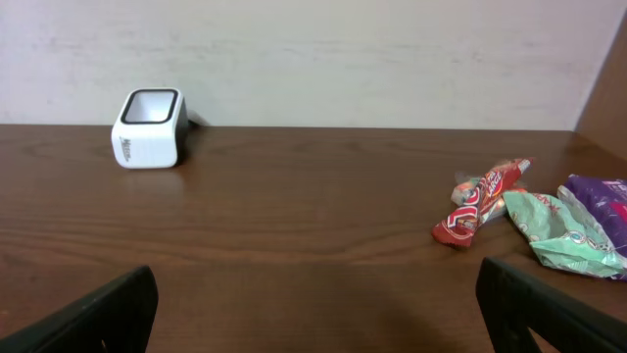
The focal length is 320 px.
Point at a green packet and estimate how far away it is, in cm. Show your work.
Location: (571, 249)
Opposite edges: (540, 260), (576, 220)
Span in pixels = √((576 - 540)² + (260 - 220)²) = 54 px
Actual span ≈ 5.3 cm
Distance = focal length · actual span / span in pixels = 320 · 5.3 / 54 = 31.4 cm
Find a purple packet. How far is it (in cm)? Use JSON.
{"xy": [600, 192], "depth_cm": 35.5}
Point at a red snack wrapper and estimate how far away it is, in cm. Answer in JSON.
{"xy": [454, 230], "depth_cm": 33.5}
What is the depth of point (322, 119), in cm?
60.3
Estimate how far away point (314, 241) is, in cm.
34.8
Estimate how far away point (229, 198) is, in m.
0.41
